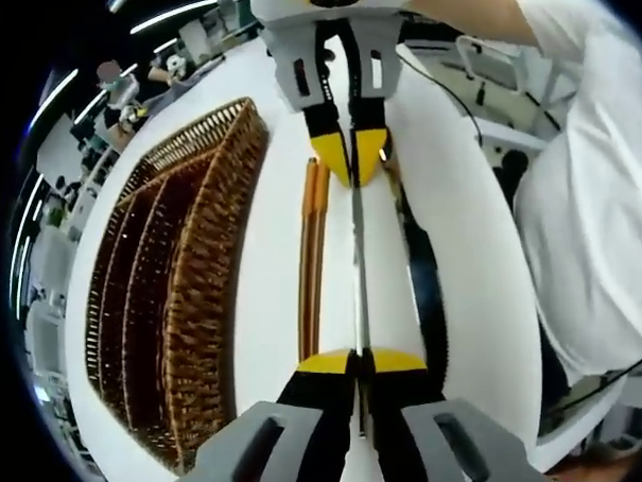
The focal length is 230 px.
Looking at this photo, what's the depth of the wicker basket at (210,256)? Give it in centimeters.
14.3 cm.
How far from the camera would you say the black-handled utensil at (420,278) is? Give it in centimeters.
12.4 cm.
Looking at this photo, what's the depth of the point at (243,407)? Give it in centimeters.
11.5 cm.
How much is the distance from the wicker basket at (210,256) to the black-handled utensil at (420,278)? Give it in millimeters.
139 mm.
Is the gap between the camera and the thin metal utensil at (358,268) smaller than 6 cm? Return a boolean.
False
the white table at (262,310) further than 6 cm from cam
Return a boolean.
True
